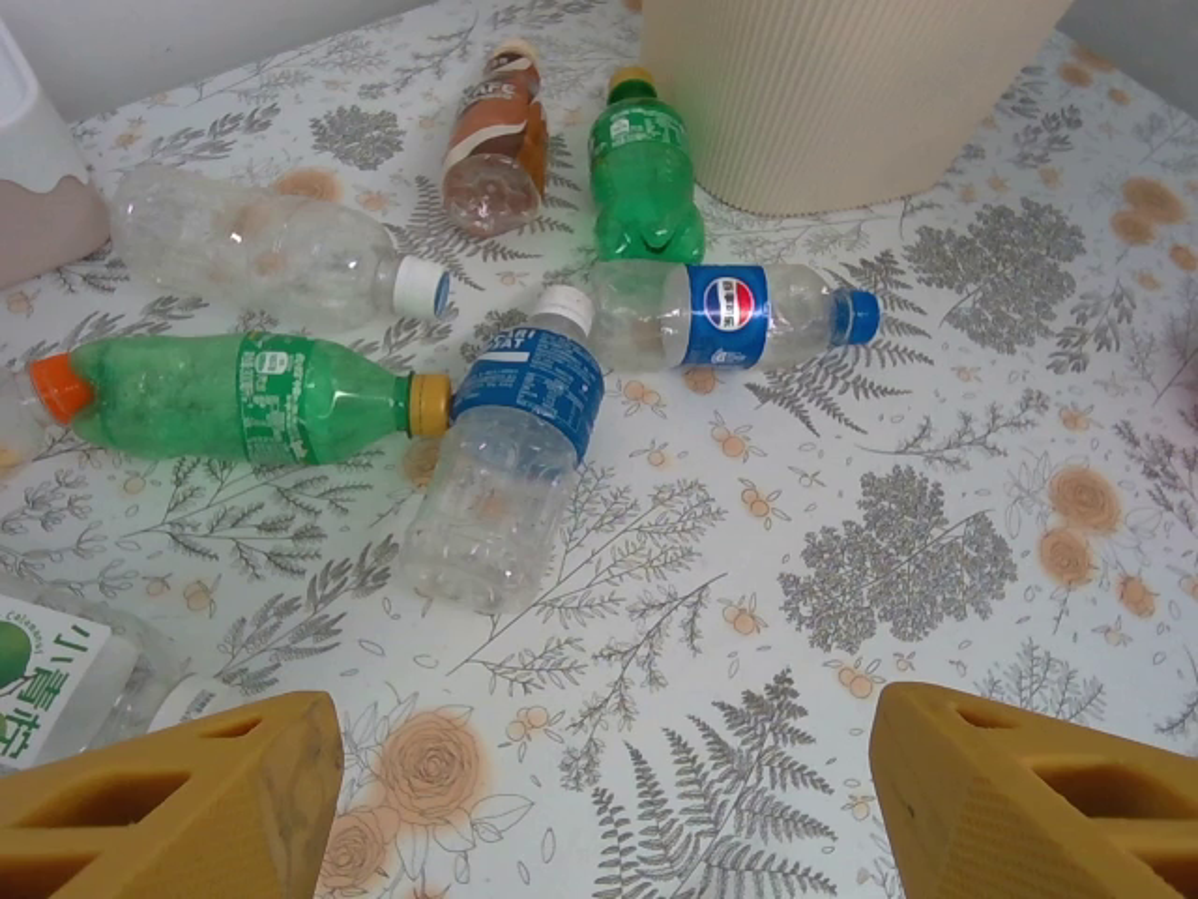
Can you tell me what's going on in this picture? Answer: Several plastic drink bottles lie scattered on a surface with a floral and fern pattern, near a ribbed beige container, with two yellow gripper fingers reaching in from the bottom.
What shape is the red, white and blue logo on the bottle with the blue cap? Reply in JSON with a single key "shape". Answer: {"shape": "circle"}
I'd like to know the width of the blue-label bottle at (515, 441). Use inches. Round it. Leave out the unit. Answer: 2
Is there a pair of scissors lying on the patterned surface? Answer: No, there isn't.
